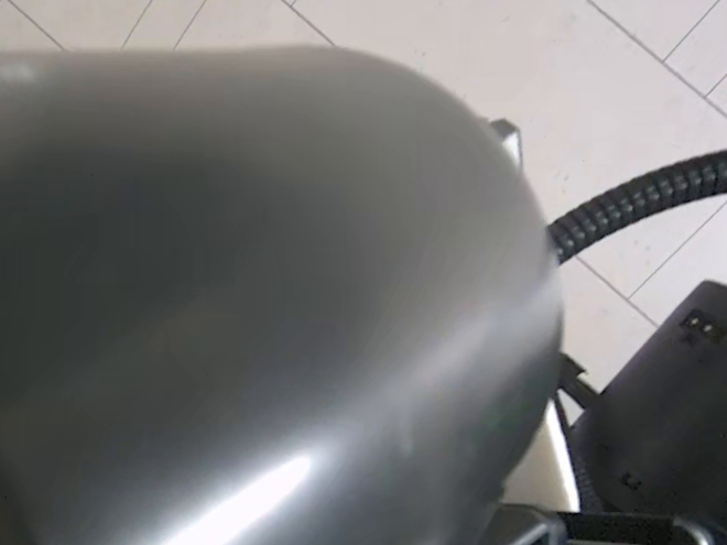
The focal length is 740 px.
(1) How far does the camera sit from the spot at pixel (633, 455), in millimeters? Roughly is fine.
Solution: around 209 mm
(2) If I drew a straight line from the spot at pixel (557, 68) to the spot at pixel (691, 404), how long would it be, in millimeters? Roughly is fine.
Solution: around 494 mm
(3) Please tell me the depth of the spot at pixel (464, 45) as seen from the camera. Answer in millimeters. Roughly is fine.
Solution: around 669 mm
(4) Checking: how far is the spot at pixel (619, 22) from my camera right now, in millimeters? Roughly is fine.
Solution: around 673 mm
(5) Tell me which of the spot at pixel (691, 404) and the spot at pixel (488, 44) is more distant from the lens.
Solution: the spot at pixel (488, 44)
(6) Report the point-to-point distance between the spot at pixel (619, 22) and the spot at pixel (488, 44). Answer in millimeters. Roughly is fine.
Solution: around 84 mm
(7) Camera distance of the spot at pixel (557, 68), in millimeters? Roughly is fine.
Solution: around 673 mm
